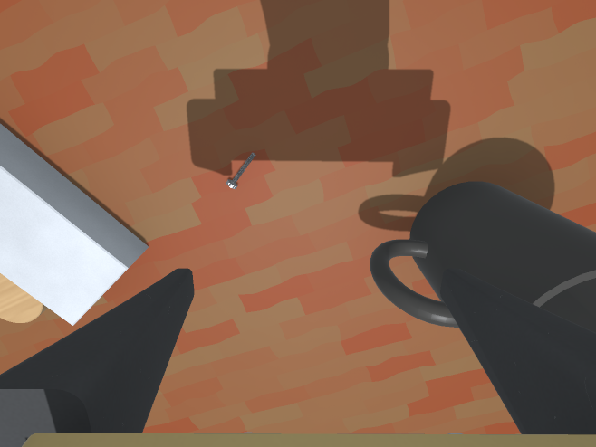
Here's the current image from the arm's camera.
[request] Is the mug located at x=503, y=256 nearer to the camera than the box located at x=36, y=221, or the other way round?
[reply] The mug.
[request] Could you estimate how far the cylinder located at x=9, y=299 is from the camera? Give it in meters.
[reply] 0.230 meters.
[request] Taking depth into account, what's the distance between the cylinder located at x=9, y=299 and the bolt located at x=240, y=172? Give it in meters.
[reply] 0.177 meters.
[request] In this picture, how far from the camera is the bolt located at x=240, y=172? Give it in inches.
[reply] 8.5 inches.
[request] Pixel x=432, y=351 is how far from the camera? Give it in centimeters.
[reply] 26.8 centimeters.
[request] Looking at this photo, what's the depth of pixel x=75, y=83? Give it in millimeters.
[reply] 202 millimeters.
